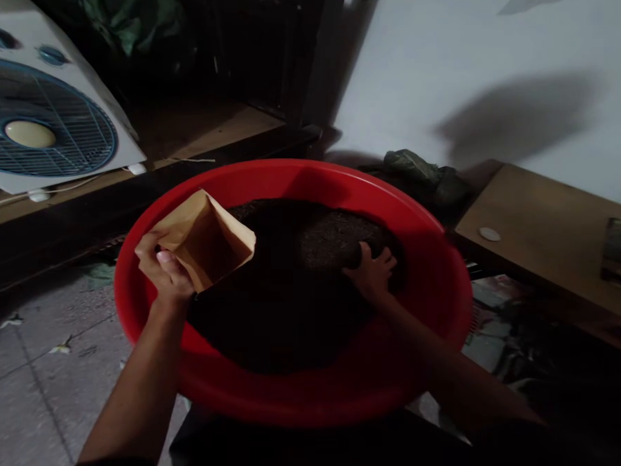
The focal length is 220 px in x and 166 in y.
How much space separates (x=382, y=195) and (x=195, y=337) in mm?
569

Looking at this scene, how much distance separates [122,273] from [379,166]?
1.030 meters

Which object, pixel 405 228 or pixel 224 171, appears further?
pixel 405 228

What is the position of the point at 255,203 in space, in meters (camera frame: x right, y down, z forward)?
(-0.150, -0.105, 0.569)

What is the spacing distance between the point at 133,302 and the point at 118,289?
0.037m

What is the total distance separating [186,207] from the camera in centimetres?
25.0

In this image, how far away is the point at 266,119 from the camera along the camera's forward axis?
0.732 metres

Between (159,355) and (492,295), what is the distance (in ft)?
4.961

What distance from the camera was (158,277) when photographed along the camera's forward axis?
9.09 inches

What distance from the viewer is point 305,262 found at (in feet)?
1.856

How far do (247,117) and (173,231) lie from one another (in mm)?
719

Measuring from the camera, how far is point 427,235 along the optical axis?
50.2cm

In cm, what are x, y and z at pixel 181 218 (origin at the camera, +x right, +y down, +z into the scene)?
(-16.0, -2.4, 24.8)

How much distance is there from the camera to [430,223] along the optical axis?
0.504 meters

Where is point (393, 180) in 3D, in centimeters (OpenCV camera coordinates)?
(33.8, -29.7, 97.6)

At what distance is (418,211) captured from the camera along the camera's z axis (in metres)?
0.521

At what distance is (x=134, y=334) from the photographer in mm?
267

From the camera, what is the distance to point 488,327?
3.925 ft

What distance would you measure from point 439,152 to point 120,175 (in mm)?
1056
